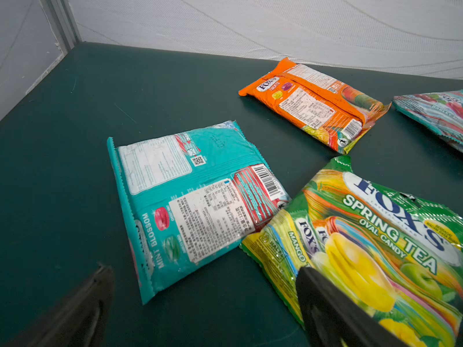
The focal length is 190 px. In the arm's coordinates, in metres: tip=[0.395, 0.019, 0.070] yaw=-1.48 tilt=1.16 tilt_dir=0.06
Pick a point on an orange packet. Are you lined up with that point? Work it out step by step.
Orange packet: pixel (323, 105)
Where the gripper would land if lowered straight down: (200, 297)
Offset right in the image ≈ 0.160 m
Offset up in the image ≈ 0.205 m
Image right, in the arm's axes = (cos(yaw), sin(yaw)) = (cos(-1.48), sin(-1.48)) = (0.091, -0.996)
Image up, in the arm's axes = (-sin(yaw), cos(yaw)) = (0.996, 0.091)
Move = offset right × image right + offset up × image up = 0.160 × (0.091, -0.996) + 0.205 × (0.996, 0.091) = (0.219, -0.141) m
Target = tip + move = (0.395, 0.019) + (0.219, -0.141) = (0.614, -0.122) m
Length of the move = √(0.219² + (-0.141)²) = 0.260 m
Lined up (within 0.02 m)? 0.260 ≥ 0.02, so no
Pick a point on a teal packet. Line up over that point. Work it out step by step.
Teal packet: pixel (201, 192)
Where the gripper would land if lowered straight down: (200, 297)
Offset right in the image ≈ -0.001 m
Offset up in the image ≈ 0.069 m
Image right, in the arm's axes = (cos(yaw), sin(yaw)) = (cos(-1.48), sin(-1.48)) = (0.091, -0.996)
Image up, in the arm's axes = (-sin(yaw), cos(yaw)) = (0.996, 0.091)
Move = offset right × image right + offset up × image up = -0.001 × (0.091, -0.996) + 0.069 × (0.996, 0.091) = (0.069, 0.007) m
Target = tip + move = (0.395, 0.019) + (0.069, 0.007) = (0.464, 0.026) m
Length of the move = √(0.069² + 0.007²) = 0.069 m
Lined up to begin with (within 0.02 m)? 0.069 ≥ 0.02, so no
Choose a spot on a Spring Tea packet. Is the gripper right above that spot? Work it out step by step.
Spring Tea packet: pixel (386, 242)
Where the gripper would land if lowered straight down: (200, 297)
Offset right in the image ≈ 0.144 m
Offset up in the image ≈ 0.032 m
Image right, in the arm's axes = (cos(yaw), sin(yaw)) = (cos(-1.48), sin(-1.48)) = (0.091, -0.996)
Image up, in the arm's axes = (-sin(yaw), cos(yaw)) = (0.996, 0.091)
Move = offset right × image right + offset up × image up = 0.144 × (0.091, -0.996) + 0.032 × (0.996, 0.091) = (0.045, -0.141) m
Target = tip + move = (0.395, 0.019) + (0.045, -0.141) = (0.440, -0.122) m
Length of the move = √(0.045² + (-0.141)²) = 0.148 m
Lined up (within 0.02 m)? 0.148 ≥ 0.02, so no
